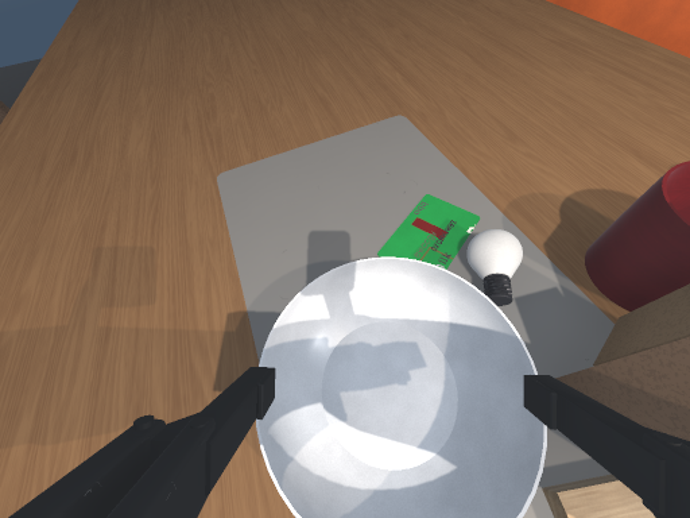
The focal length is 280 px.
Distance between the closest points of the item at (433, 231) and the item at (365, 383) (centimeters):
2.7
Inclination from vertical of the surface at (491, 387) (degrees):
43
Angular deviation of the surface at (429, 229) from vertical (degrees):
90
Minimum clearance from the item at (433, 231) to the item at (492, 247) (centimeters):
1.1
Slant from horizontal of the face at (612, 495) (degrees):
0
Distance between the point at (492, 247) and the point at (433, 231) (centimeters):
6.0
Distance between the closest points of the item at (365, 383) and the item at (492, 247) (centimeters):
2.1
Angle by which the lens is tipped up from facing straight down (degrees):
33
